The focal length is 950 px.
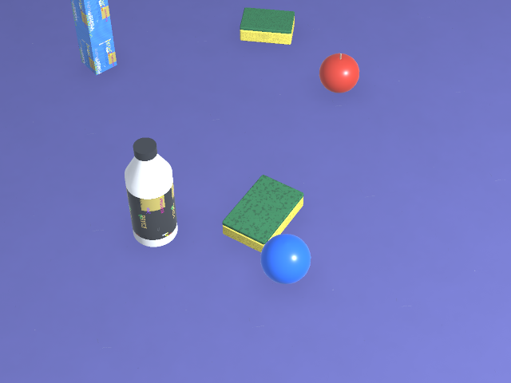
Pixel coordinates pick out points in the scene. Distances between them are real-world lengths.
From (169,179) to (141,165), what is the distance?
0.045 metres

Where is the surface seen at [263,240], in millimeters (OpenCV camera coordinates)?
(10, 66, 1282)

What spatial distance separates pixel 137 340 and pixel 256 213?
24.5 centimetres

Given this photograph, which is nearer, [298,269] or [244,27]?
[298,269]

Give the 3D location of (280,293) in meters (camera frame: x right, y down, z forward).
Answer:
(0.033, 0.135, 1.256)

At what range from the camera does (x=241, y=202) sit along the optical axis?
4.360 feet

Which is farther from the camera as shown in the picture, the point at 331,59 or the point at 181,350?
the point at 331,59

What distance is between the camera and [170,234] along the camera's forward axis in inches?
51.45

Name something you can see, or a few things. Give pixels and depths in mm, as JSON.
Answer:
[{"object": "ball", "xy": [285, 258], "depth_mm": 1219}, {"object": "bottle", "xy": [151, 195], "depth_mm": 1232}]

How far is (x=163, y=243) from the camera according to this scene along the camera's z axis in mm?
1309

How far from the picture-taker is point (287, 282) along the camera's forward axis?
1237mm

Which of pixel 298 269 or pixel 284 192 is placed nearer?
pixel 298 269

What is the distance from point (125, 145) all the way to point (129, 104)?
0.091 metres

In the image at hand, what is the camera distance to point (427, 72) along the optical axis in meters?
1.555

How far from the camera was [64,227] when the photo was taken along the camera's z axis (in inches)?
52.50

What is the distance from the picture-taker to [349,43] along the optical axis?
5.266 ft

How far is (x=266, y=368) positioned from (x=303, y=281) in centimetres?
14.3

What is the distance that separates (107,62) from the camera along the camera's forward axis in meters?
1.550
